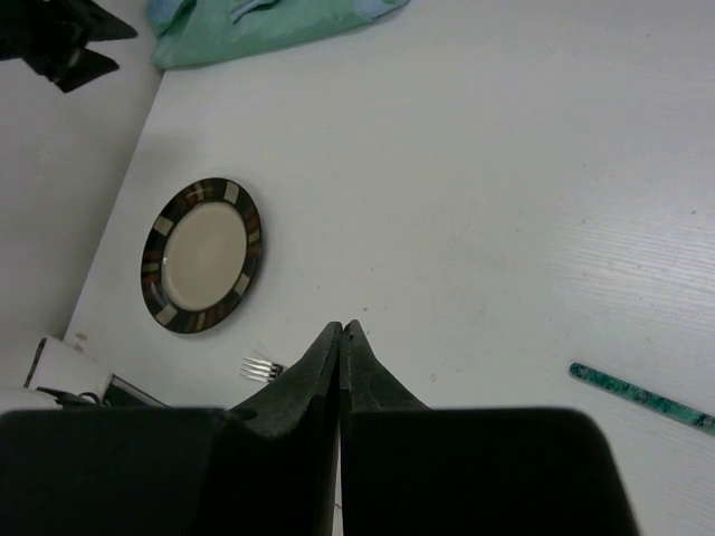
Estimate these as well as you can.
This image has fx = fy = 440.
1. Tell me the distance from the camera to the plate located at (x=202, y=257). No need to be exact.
62 cm
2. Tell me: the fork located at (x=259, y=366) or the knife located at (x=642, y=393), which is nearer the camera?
The knife
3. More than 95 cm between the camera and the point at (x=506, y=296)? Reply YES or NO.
NO
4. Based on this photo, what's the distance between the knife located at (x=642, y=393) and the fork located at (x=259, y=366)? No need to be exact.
40 cm
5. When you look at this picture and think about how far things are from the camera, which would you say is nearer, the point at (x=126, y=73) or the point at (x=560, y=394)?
The point at (x=560, y=394)
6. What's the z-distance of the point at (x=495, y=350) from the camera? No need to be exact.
43 cm
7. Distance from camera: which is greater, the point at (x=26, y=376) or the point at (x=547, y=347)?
The point at (x=26, y=376)
